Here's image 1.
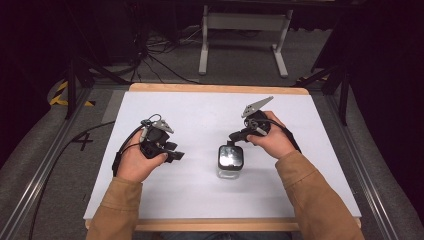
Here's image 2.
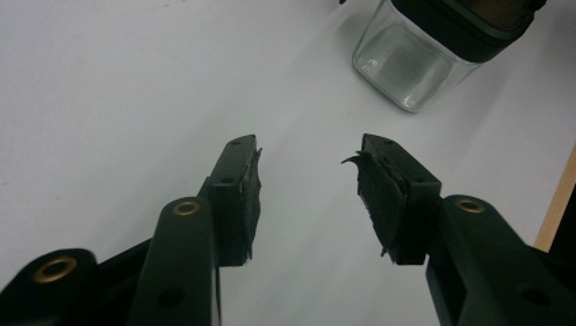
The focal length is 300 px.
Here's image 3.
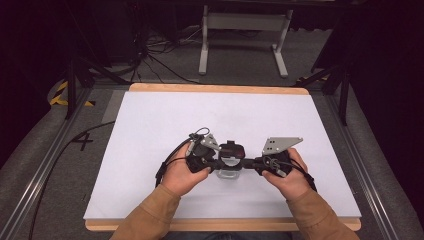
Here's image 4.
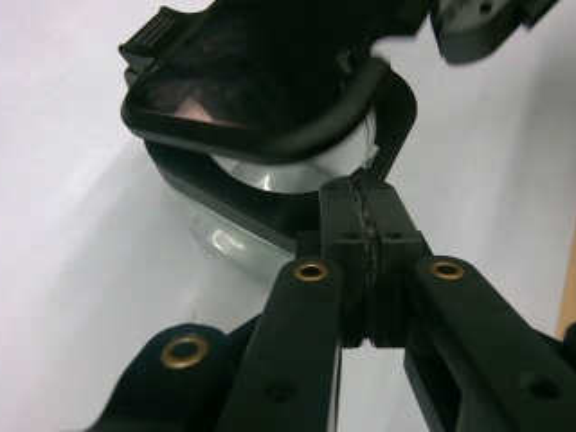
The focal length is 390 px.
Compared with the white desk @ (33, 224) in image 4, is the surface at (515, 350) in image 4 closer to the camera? Yep.
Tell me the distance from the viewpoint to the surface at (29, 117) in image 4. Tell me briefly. Estimated at 21.8 centimeters.
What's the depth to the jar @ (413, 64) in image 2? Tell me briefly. 19.6 centimeters, roughly.
